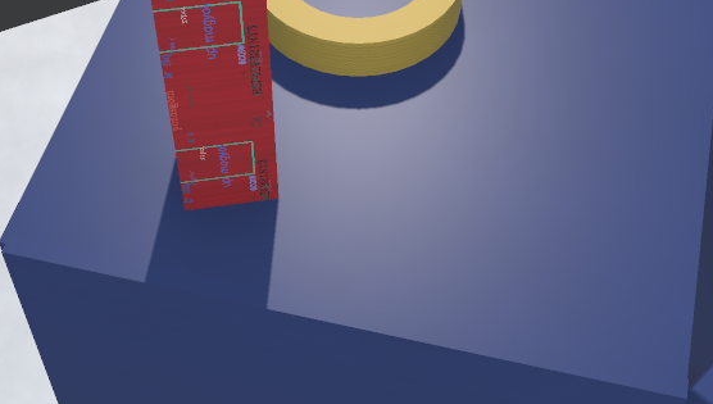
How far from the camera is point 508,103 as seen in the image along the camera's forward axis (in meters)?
0.64

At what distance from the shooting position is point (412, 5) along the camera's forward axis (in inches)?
25.25

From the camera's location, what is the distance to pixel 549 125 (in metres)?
0.63

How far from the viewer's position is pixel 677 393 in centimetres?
54.0

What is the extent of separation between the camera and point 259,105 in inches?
21.39

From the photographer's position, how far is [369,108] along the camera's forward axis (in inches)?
24.91

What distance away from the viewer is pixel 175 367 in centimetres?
62.9

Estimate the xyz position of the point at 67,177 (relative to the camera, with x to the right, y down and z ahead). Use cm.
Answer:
(-13.6, -1.1, 60.5)

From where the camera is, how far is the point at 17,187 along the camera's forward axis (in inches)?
37.45

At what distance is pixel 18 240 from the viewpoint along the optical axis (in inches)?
22.95
